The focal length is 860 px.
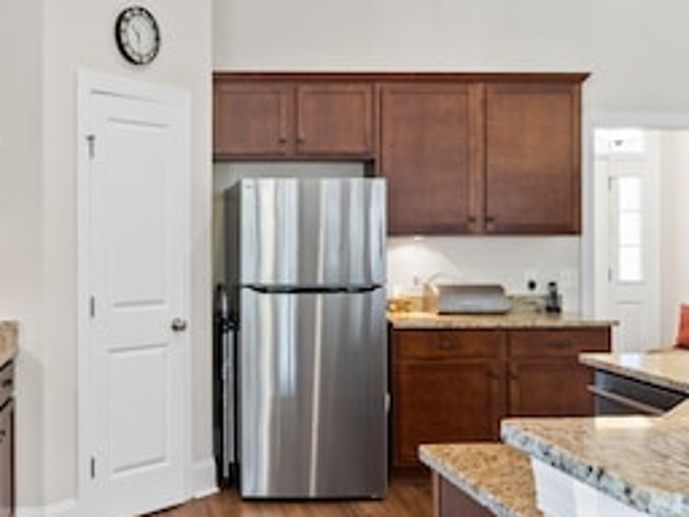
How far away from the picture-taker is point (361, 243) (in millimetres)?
4550

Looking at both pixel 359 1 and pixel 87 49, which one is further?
pixel 359 1

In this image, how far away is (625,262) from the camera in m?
8.15

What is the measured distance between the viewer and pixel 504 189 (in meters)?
5.38

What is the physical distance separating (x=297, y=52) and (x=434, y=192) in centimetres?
119

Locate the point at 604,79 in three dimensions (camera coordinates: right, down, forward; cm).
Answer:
(156, -113, 584)

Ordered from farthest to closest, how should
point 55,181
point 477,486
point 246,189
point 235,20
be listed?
1. point 235,20
2. point 246,189
3. point 55,181
4. point 477,486

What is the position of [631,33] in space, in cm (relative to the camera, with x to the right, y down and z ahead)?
(173, -142, 588)

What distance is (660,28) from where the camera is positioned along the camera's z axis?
593 centimetres

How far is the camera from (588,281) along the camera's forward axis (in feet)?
18.9

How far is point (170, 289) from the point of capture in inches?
166

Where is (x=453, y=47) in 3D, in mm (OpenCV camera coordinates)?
(635, -1323, 5601)

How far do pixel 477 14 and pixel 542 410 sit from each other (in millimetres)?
2434

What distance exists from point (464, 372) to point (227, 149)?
5.97 ft

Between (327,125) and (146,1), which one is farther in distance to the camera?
(327,125)

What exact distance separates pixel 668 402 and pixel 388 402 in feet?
6.80

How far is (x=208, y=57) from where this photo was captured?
14.3 ft

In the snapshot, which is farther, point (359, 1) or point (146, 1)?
point (359, 1)

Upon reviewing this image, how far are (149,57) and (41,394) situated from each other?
5.57 ft

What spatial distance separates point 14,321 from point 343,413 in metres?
1.79

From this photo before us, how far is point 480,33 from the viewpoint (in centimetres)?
564

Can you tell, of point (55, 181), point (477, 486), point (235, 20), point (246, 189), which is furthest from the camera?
point (235, 20)

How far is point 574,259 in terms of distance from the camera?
5758 millimetres
